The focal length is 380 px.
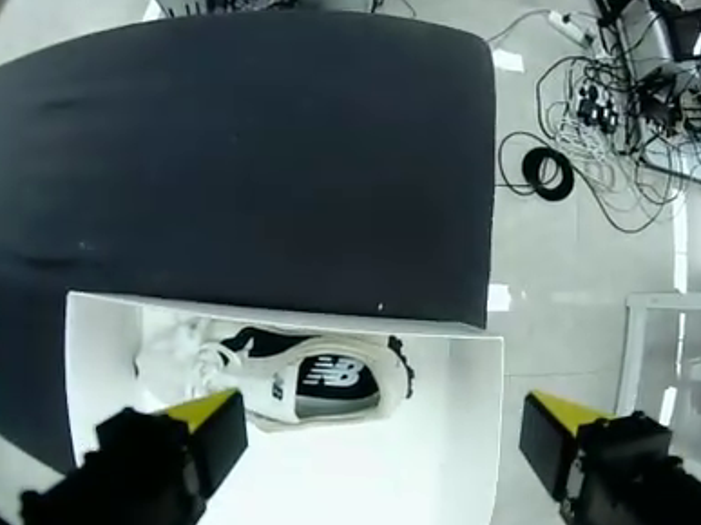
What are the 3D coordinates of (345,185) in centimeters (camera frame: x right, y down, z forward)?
(-0.6, -8.6, 42.0)

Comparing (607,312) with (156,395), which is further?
(607,312)

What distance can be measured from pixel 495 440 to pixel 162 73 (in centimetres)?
57.9

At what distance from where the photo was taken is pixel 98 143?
0.431 meters

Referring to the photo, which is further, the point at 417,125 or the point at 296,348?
the point at 417,125

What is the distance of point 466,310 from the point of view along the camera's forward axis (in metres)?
0.408

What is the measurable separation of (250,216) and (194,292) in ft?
0.358

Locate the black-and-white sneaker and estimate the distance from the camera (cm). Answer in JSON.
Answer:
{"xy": [308, 377], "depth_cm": 36.4}

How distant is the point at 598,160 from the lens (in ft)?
3.932

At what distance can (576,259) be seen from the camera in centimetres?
118.6

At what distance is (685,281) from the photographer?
45.82 inches

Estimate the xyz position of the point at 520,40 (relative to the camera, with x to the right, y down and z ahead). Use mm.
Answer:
(668, -901, 1238)

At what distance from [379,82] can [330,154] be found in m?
0.113

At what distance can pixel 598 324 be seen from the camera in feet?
3.830

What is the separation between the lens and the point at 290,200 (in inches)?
16.54

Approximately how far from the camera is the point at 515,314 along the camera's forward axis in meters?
1.179

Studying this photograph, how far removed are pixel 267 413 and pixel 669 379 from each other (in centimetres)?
164.2
